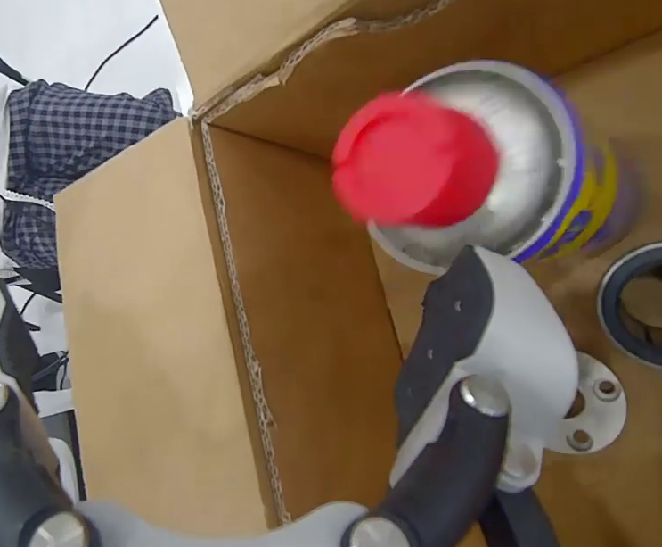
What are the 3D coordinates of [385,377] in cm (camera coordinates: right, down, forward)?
(3.2, 6.5, 28.4)

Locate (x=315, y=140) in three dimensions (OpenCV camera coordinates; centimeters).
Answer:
(-1.0, -8.1, 25.9)

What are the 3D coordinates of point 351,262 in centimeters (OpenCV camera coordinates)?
(1.1, -0.7, 28.7)

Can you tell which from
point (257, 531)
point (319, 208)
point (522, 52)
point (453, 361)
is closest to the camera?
point (453, 361)

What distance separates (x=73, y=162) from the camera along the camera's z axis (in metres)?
0.710

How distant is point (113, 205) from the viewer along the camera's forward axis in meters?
0.227

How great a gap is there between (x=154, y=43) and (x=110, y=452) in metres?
1.485

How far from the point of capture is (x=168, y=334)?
0.677ft

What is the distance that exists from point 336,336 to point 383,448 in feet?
0.236

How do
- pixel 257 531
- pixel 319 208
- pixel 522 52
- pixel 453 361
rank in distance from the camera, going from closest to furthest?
pixel 453 361 → pixel 257 531 → pixel 522 52 → pixel 319 208

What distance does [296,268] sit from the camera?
23.5 cm

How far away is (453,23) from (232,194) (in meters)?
0.123

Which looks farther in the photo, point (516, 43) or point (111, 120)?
point (111, 120)

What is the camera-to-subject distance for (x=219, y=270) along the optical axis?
196mm

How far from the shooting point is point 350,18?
0.545 feet

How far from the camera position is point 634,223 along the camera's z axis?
0.250 metres

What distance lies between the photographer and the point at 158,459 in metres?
0.207

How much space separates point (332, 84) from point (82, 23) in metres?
1.922

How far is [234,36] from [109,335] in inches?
6.73

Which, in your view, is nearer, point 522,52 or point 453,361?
point 453,361

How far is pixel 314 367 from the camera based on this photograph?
0.742ft

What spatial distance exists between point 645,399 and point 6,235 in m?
0.909

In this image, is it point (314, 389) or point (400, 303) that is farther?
point (400, 303)
